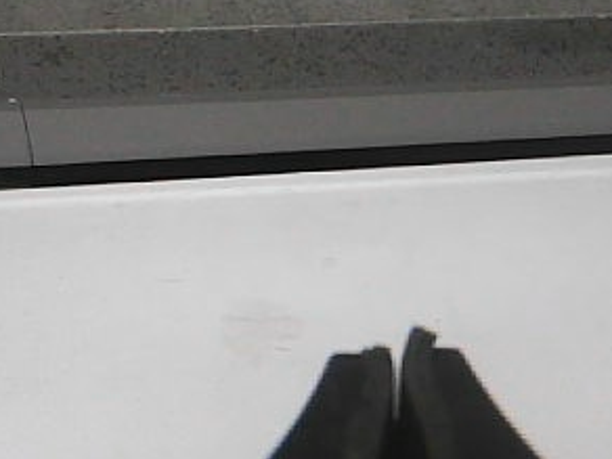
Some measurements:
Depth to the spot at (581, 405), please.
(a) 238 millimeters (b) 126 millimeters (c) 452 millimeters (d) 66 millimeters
(c) 452 millimeters
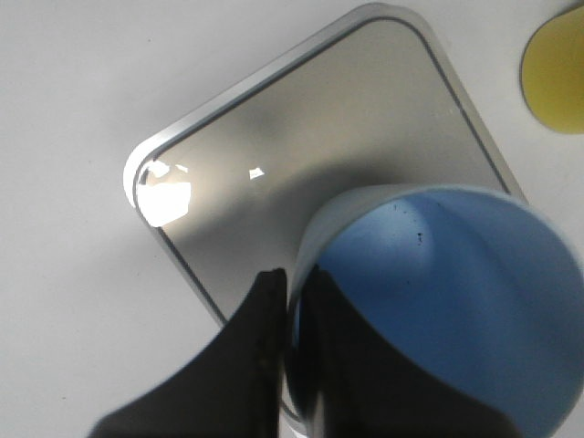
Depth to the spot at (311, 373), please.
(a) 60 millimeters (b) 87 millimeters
(b) 87 millimeters
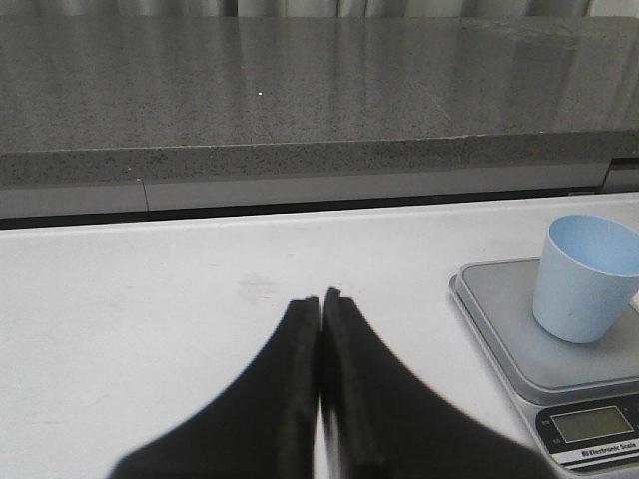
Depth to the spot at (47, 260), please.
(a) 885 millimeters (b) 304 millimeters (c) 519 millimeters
(c) 519 millimeters
